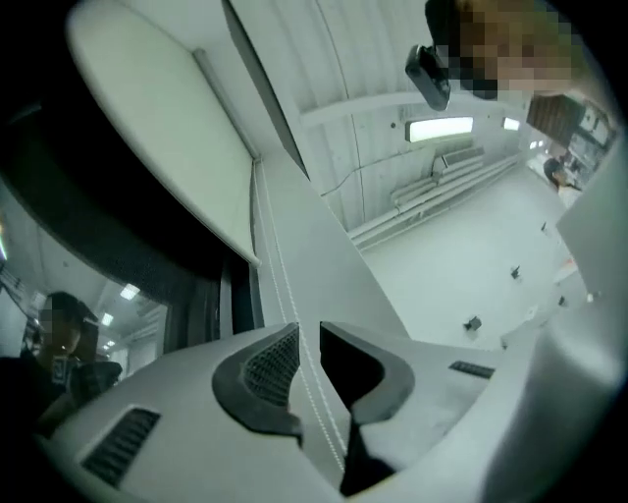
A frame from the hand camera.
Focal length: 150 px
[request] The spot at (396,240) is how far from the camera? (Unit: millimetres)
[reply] 1639 millimetres or so.
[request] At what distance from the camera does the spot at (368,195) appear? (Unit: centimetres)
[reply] Somewhere near 151.5 centimetres.
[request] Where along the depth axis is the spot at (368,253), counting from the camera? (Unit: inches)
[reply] Depth: 65.4 inches.
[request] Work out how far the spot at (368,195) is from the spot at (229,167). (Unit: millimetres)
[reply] The distance is about 1470 millimetres.
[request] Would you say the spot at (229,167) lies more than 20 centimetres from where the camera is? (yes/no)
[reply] Yes
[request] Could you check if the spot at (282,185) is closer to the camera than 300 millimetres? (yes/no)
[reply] No
